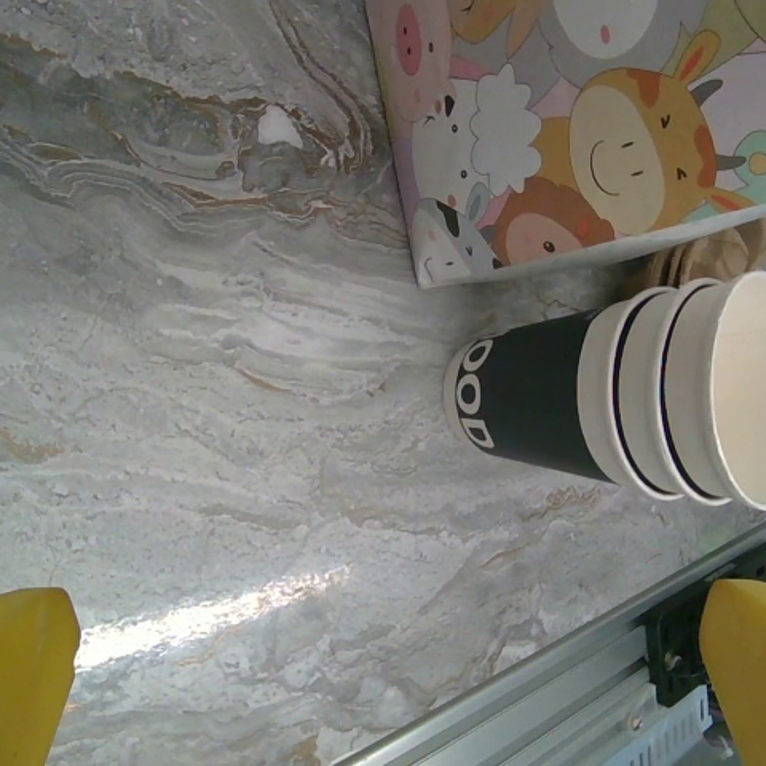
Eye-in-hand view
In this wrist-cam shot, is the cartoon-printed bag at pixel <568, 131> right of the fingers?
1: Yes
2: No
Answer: 1: Yes
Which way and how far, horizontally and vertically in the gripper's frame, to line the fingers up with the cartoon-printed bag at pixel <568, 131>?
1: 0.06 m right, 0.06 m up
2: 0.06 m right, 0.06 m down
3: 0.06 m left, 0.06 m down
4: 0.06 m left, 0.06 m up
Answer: 1: 0.06 m right, 0.06 m up
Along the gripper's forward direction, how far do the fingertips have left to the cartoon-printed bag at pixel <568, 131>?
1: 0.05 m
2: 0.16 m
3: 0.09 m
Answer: 2: 0.16 m
